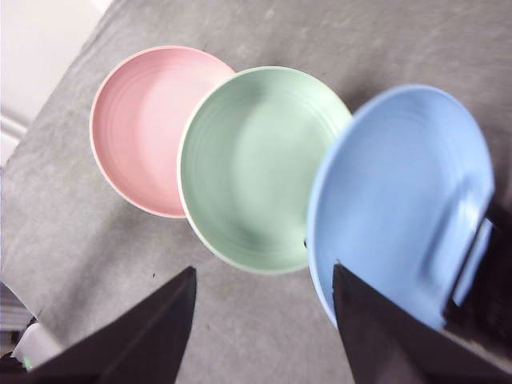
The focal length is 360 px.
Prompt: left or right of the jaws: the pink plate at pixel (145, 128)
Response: Left

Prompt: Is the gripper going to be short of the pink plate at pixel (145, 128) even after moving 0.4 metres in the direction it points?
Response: No

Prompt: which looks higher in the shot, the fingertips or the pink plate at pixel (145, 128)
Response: The pink plate at pixel (145, 128)

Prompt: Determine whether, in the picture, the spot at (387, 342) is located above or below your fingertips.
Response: Below

